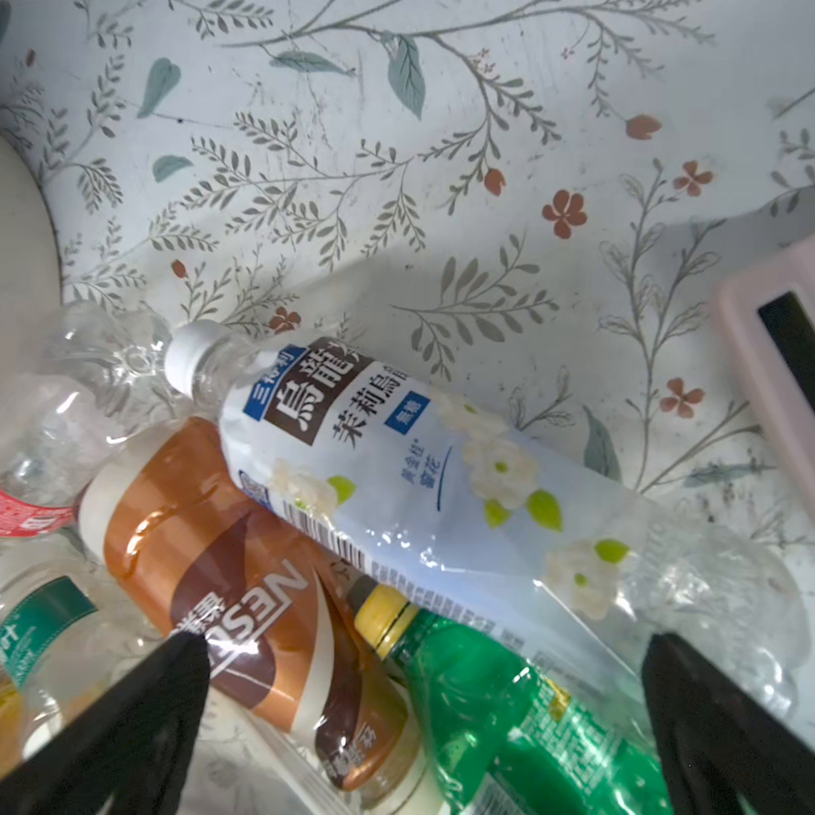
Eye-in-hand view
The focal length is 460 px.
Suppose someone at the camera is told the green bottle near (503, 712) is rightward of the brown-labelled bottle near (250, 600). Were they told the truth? yes
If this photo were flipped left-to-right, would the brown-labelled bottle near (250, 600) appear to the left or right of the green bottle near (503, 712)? right
